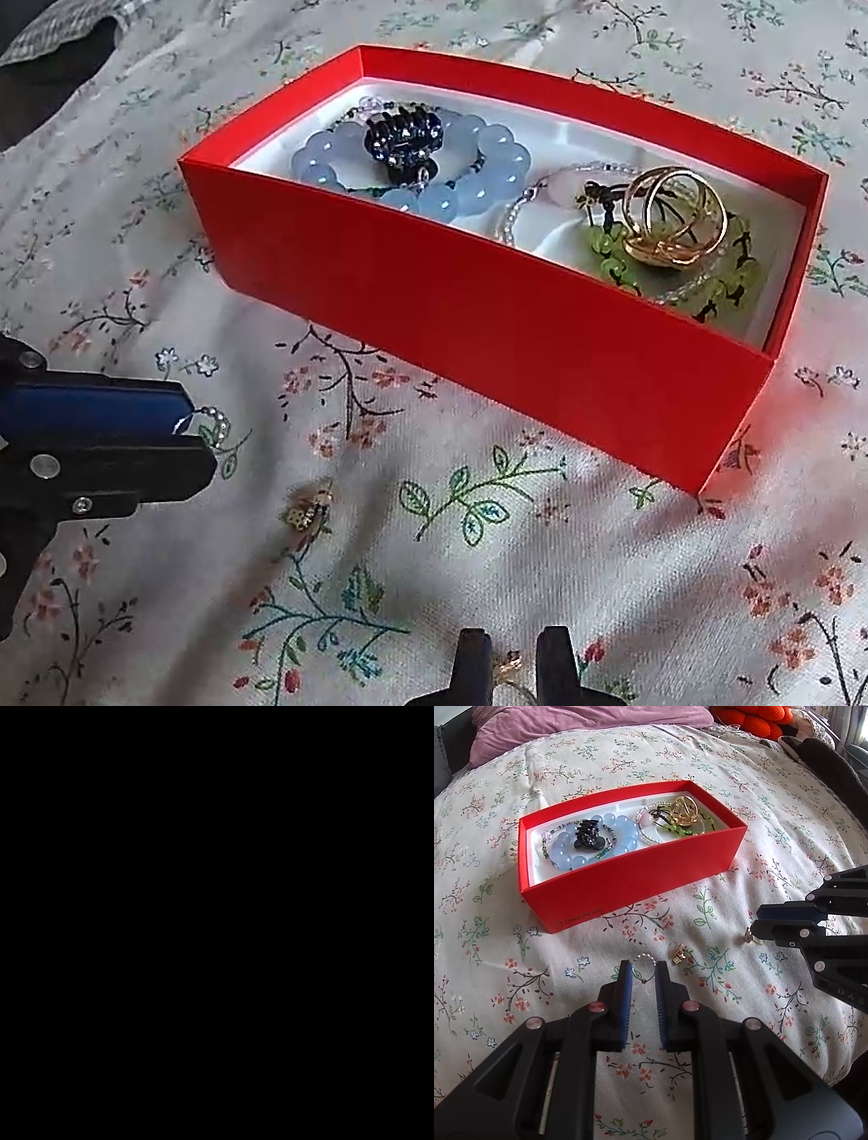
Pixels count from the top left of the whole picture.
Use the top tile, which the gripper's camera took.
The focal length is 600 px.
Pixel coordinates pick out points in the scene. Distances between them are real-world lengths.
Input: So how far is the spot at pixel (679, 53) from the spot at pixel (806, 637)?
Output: 30.8 cm
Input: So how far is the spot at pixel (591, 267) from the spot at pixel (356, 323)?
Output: 7.1 cm
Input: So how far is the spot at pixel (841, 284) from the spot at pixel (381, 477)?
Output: 17.9 cm
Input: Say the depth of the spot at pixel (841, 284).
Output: 18.8 cm
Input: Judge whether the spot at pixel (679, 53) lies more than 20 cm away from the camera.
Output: Yep
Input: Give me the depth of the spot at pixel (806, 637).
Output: 11.1 cm
